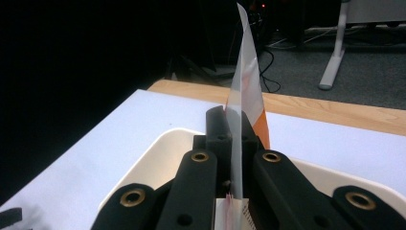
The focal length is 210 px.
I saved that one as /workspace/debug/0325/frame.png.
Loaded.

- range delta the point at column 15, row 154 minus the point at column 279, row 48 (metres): -1.07
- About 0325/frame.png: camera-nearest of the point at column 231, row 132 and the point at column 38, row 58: point at column 231, row 132
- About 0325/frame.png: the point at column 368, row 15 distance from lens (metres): 1.22
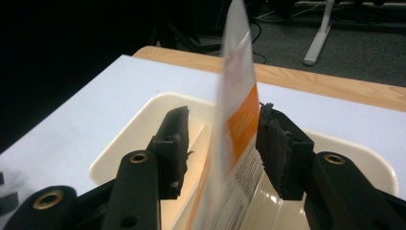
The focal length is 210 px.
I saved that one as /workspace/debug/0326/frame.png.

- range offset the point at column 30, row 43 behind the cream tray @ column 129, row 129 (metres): 0.61
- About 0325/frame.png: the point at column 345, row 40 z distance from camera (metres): 1.69
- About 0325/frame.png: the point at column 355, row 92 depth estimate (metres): 1.27
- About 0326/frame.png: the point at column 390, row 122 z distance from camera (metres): 0.28
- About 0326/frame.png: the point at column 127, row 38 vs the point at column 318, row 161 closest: point at column 318, row 161
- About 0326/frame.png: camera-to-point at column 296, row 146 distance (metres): 0.07
